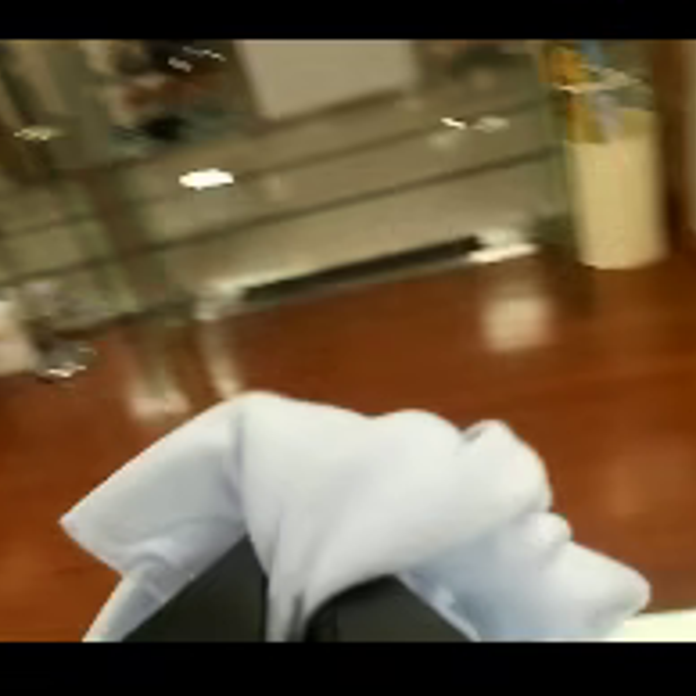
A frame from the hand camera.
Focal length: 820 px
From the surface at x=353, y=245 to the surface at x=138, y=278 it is 0.38 m.
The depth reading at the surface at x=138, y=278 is 1.42 m.
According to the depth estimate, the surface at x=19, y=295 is 1.39 m from the camera.
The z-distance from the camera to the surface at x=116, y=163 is 1.34 m.
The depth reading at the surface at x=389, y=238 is 1.42 m.
